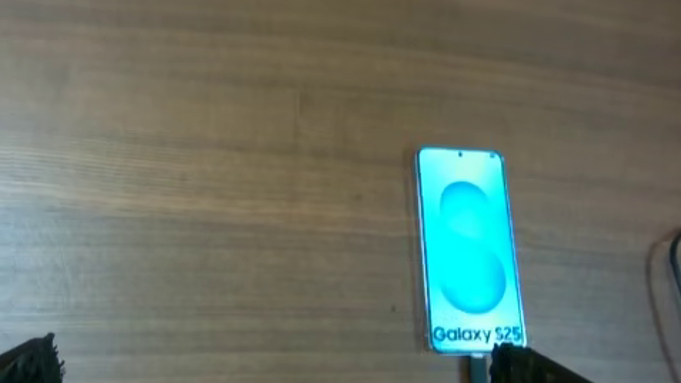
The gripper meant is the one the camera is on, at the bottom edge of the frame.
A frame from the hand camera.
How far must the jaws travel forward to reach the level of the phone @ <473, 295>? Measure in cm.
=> ~18.9cm.
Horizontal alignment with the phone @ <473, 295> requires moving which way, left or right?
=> Right.
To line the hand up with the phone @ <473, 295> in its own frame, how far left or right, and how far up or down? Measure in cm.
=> Right: 13.1cm and down: 12.6cm.
